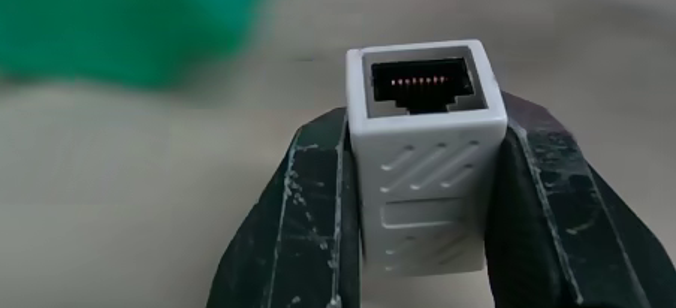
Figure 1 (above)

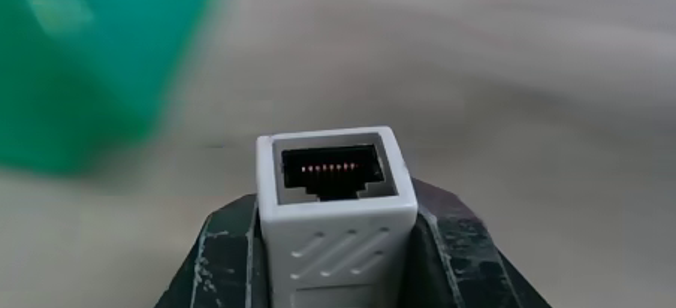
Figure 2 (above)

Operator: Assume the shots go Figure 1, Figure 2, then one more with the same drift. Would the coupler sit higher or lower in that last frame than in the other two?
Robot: Lower
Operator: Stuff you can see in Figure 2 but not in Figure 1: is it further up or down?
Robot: Up
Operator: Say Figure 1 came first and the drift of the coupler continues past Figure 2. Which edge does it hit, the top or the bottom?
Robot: The bottom
